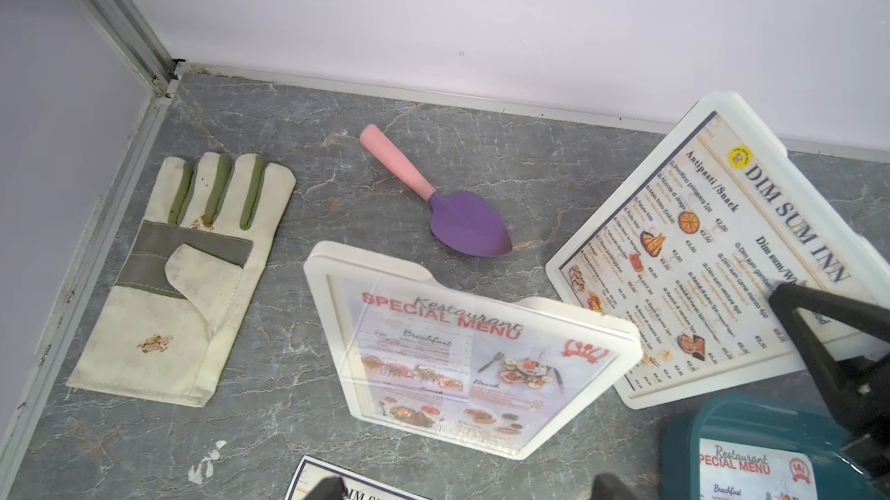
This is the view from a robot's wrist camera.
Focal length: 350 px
right or left: where does the work glove at column 183, row 281 have to go to get to the purple trowel at column 460, row 223? right
Can you tell me if the work glove at column 183, row 281 is narrow enough for a gripper that opens to 7 centimeters? No.
With the work glove at column 183, row 281 as the reference, is the SPECIAL MENU holder at column 471, row 359 to its left or right in the image? right
In camera depth, does carrying the SPECIAL MENU holder at column 471, row 359 to the purple trowel at column 460, row 223 take it farther from the lens or closer to the lens? farther
Imagine the robot picked up the work glove at column 183, row 281 and placed it at the SPECIAL MENU holder at column 471, row 359. Would it have moved the object closer to the camera or farther from the camera? closer
